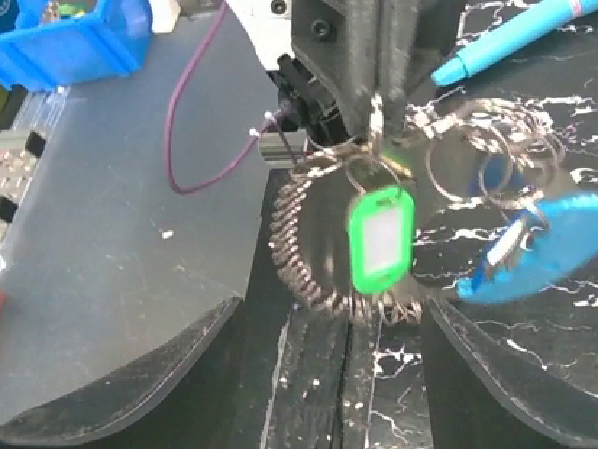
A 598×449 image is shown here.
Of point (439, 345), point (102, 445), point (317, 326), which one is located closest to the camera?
point (102, 445)

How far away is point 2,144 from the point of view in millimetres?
867

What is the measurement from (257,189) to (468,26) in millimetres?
324

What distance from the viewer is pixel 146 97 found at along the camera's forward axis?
2.732 ft

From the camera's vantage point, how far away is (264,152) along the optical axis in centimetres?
69.2

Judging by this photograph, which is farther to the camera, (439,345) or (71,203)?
(71,203)

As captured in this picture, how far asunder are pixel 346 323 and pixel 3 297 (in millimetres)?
458

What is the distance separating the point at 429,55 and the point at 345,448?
399 millimetres

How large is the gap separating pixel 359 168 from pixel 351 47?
34mm

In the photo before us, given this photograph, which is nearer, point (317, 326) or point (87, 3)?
point (317, 326)

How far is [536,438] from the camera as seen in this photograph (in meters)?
0.062

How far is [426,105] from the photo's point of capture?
646 mm

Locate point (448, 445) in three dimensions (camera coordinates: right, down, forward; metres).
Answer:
(0.030, 0.045, 0.112)

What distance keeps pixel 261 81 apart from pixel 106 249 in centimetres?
29.3

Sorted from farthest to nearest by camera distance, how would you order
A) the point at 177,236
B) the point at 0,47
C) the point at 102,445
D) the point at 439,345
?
the point at 0,47 → the point at 177,236 → the point at 439,345 → the point at 102,445

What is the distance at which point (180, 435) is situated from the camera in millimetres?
89

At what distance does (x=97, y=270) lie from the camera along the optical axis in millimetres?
705

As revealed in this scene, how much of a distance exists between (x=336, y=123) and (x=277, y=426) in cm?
31.1

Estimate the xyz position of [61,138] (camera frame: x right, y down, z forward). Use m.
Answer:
(-0.347, -0.126, 0.857)

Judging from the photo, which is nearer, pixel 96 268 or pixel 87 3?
pixel 96 268

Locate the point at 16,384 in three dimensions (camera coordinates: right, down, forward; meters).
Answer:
(-0.322, 0.183, 0.664)

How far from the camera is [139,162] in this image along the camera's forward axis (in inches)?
30.36

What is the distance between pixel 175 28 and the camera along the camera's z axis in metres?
0.891
